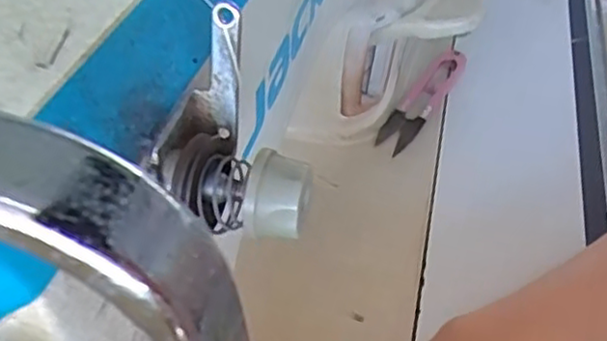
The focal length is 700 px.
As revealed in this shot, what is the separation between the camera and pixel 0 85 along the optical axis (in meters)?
0.100

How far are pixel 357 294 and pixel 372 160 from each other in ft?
0.296

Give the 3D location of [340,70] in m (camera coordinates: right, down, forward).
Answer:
(0.019, -0.052, 0.360)

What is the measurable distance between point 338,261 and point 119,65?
0.814 ft

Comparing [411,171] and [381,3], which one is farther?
[411,171]

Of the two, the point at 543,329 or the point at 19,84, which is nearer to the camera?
the point at 19,84

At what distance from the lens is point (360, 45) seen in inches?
13.60

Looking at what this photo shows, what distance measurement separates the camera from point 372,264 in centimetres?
34.8

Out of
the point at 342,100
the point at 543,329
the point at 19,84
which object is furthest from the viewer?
the point at 342,100

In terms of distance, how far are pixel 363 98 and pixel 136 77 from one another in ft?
0.922

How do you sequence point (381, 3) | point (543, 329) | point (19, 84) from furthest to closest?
point (381, 3) → point (543, 329) → point (19, 84)

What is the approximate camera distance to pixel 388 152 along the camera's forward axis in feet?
1.304

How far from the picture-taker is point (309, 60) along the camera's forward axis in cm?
35.5

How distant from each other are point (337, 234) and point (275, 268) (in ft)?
0.133

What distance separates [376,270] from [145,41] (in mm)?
245

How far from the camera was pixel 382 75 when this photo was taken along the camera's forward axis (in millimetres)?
376

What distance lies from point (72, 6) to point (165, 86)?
0.062 ft

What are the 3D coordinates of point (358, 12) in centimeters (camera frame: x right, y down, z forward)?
(2.6, -7.3, 31.9)

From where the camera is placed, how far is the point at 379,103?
390 mm

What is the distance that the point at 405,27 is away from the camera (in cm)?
33.3

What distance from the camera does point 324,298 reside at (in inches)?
13.00

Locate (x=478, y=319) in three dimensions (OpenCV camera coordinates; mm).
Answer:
(70, 60, 276)
